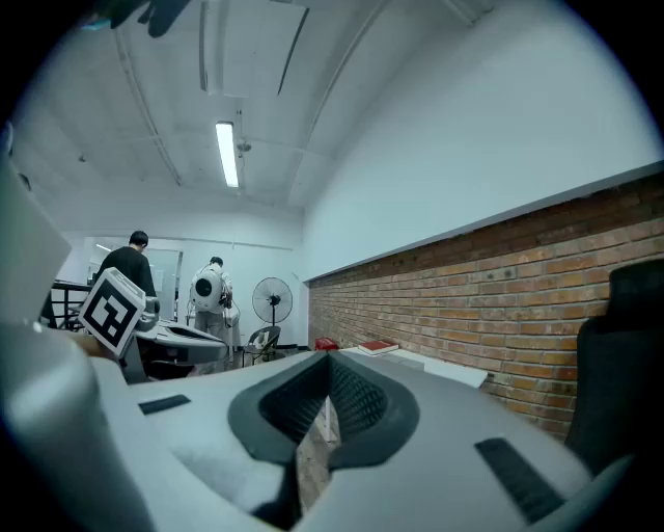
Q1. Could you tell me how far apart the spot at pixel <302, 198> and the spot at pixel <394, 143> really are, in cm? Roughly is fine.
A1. Roughly 241 centimeters in a straight line.

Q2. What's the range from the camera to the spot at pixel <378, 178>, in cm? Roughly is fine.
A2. 110 centimeters from the camera.

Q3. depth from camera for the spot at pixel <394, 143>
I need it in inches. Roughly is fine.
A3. It's roughly 36 inches from the lens.

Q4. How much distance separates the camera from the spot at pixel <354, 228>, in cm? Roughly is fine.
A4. I'd estimate 140 centimeters.

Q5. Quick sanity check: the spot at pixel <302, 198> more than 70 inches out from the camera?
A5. yes

